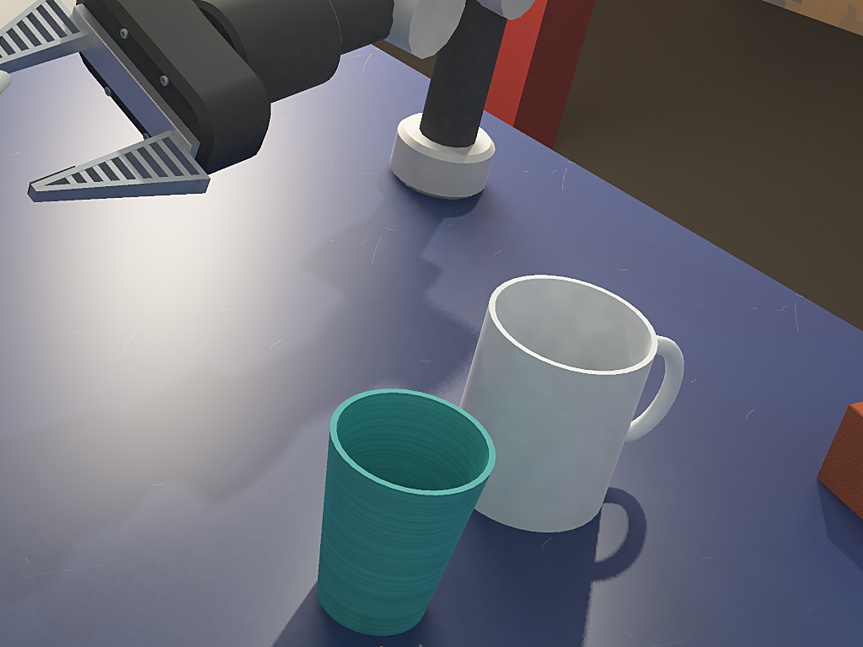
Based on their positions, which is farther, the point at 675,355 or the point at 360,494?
the point at 675,355

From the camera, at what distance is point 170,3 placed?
815 mm

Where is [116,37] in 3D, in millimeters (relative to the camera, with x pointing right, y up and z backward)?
(-157, 142, -809)

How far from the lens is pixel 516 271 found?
106.7 cm

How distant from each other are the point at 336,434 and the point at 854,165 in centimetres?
234.8

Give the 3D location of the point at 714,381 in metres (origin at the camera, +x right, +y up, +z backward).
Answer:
(0.176, -0.036, -1.008)

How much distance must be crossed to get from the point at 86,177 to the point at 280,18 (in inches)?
5.58

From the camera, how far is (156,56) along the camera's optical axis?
2.602 ft

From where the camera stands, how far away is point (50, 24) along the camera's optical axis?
81.7 cm

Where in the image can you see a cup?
[390,523]

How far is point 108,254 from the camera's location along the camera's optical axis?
97.7 cm

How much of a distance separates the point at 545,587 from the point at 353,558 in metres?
0.126

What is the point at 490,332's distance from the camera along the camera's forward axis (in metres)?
0.816

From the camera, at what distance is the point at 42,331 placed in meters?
0.898

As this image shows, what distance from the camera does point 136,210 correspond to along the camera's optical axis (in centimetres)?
102.7

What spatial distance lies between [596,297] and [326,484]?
207mm

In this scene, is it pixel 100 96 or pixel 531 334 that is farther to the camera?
pixel 100 96
